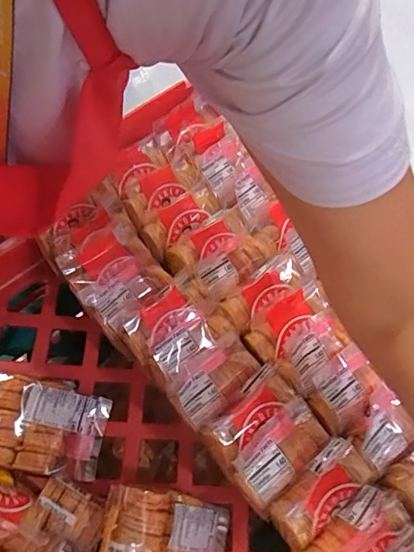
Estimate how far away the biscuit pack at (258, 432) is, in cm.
39.7
